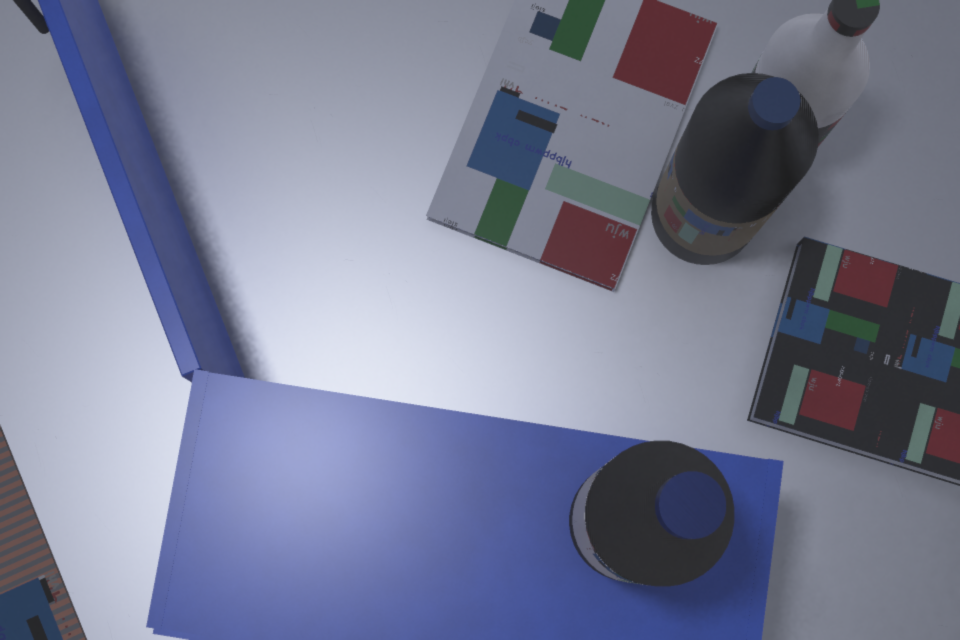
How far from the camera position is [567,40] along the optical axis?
4.120 ft

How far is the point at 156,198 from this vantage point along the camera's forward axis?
1.116 meters

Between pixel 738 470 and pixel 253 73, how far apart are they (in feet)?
1.827

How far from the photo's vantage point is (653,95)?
49.14 inches

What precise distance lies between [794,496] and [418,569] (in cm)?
38.5

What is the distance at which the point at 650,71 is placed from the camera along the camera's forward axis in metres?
1.251

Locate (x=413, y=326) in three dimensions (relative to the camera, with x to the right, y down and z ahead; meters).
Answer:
(-0.055, 0.005, 1.233)

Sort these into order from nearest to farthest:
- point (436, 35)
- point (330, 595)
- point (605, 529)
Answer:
point (605, 529) → point (330, 595) → point (436, 35)

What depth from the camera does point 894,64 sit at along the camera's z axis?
4.160ft

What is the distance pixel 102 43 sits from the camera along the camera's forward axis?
1176 mm

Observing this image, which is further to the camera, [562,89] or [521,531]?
[562,89]

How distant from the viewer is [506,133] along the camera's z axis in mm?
1243

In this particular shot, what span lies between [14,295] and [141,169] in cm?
21.6

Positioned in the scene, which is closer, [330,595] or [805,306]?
[330,595]

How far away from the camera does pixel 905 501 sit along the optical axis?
1210 millimetres

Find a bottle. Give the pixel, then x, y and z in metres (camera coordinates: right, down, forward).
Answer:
(653, 515), at (0.081, 0.091, 0.699)

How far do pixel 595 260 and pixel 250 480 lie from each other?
38.4cm

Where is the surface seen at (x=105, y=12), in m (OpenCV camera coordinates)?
(-0.319, -0.262, 1.276)
